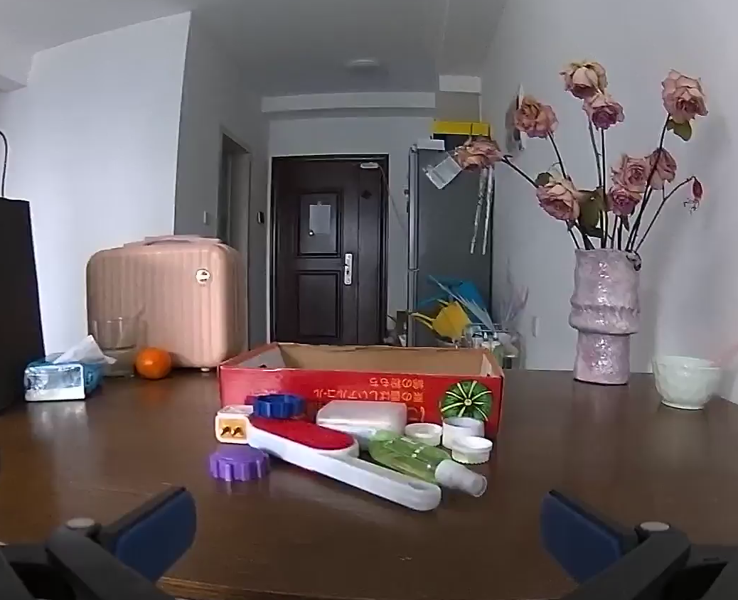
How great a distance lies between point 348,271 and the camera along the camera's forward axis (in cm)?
508.5

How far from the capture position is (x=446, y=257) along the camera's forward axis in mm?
3362

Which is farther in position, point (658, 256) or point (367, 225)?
point (367, 225)

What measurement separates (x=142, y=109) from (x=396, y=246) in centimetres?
275.9

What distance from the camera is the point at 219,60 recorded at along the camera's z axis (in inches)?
138.63

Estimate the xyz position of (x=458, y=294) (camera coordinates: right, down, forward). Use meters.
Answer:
(0.500, -0.034, 2.936)

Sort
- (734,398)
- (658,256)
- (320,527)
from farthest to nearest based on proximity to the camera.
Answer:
(658,256)
(734,398)
(320,527)

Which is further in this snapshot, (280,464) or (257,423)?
(257,423)

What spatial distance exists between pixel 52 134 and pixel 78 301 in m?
1.174

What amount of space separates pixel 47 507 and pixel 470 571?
0.316m

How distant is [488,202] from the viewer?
10.846 feet

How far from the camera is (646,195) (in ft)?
2.520

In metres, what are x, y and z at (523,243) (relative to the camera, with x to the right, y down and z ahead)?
(0.738, -0.282, 2.466)

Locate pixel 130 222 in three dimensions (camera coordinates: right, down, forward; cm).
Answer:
(-144.4, -50.2, 298.3)

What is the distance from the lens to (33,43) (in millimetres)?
2871

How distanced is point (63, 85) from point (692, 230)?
368.4 cm

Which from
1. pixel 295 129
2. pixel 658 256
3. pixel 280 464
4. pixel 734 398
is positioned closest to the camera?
pixel 280 464

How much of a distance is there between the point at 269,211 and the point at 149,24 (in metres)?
2.409

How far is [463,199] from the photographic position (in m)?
3.328

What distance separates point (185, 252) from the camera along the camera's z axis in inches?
35.21

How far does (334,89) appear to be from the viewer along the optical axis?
454.4cm

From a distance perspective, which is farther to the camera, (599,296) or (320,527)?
(599,296)

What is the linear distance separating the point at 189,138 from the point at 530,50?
2107 mm
